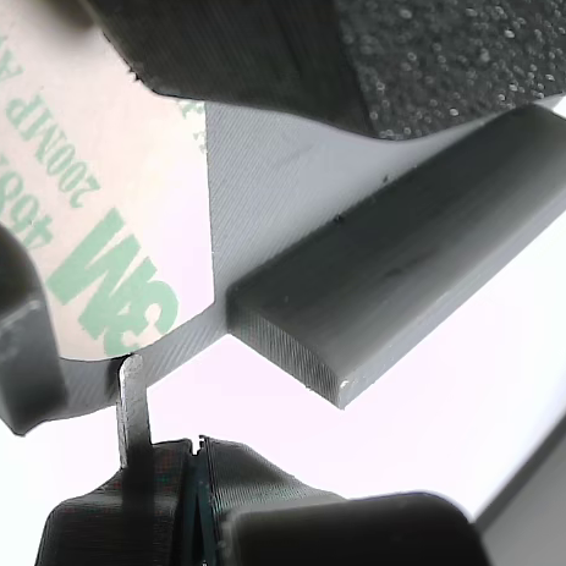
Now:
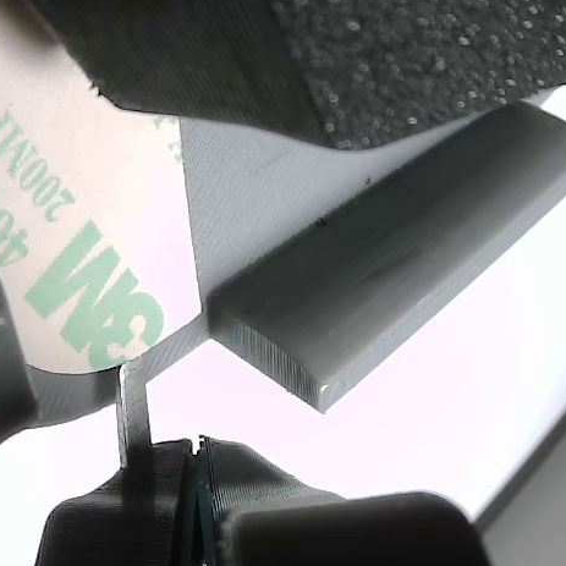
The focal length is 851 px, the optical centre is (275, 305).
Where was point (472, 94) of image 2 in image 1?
[513, 88]
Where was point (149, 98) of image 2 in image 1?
[190, 83]
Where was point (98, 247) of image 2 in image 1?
[120, 235]
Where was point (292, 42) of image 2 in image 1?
[345, 27]
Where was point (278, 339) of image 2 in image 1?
[298, 334]
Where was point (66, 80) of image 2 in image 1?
[98, 64]
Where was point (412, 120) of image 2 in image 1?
[454, 111]
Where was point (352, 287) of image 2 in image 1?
[371, 284]
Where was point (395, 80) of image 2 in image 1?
[441, 70]
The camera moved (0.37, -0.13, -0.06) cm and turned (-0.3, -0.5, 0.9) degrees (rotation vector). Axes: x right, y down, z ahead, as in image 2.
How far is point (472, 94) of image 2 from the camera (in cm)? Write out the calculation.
Same point in image 1: (513, 88)
Lens distortion: too large to triangulate
Depth by eye ≈ 6.3 cm
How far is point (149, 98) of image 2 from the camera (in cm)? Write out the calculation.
Same point in image 1: (190, 83)
Lens distortion: too large to triangulate
Depth by eye ≈ 6.7 cm
